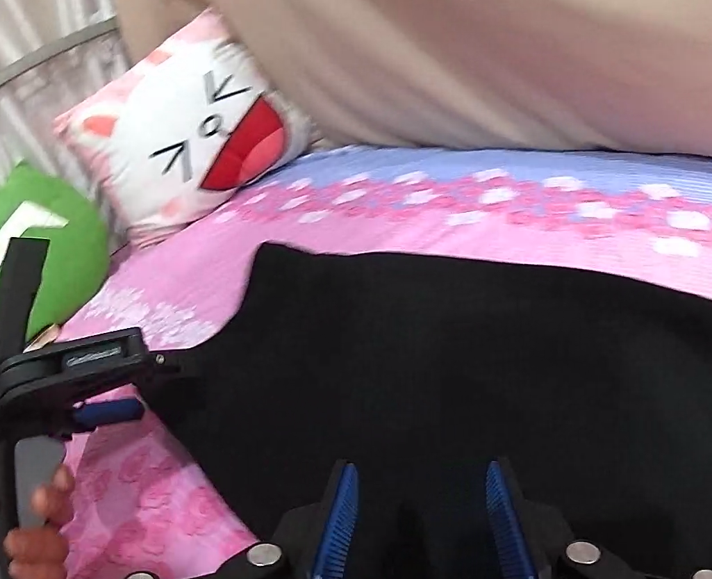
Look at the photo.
The white cat-face pillow @ [189, 128] has a depth from the camera of 62.2 cm.
Going straight from the white cat-face pillow @ [189, 128] to the beige curtain @ [524, 16] covers 50.9 cm.
The 3D distance between the green cushion @ [69, 267] and the pink flowered bed sheet @ [155, 516] comes to 49.3 cm.
Looking at the pink flowered bed sheet @ [155, 516] and the green cushion @ [69, 267], the one further back is the green cushion.
A straight line from the point at [628, 125] to the point at [396, 192] would be 27.3 cm long.
The z-distance from the camera to the beige curtain @ [524, 16] is 32.8 cm.
As the crow flies, the point at [214, 390] to the point at [499, 207] is 29.4 cm.
